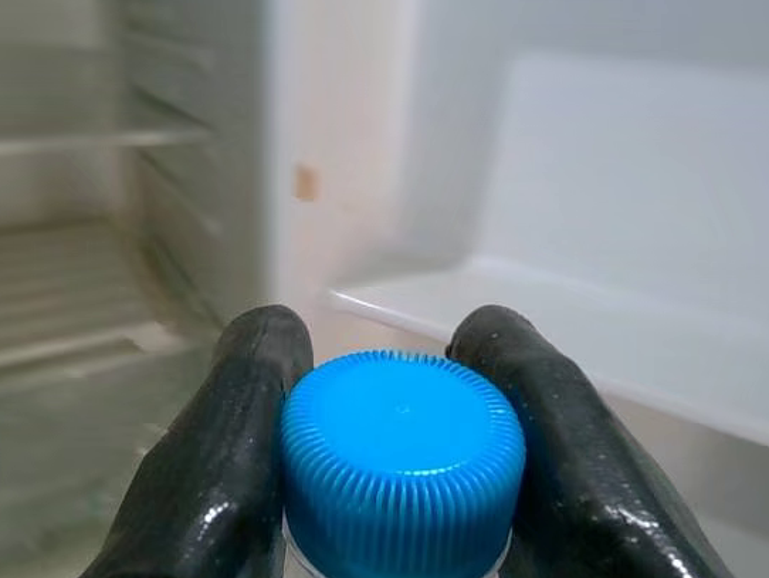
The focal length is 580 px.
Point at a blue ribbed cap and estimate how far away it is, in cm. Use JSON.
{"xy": [403, 448], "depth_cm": 6.5}
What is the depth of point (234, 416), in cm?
6.7
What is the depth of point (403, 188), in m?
0.307
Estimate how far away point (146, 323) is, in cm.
42.9
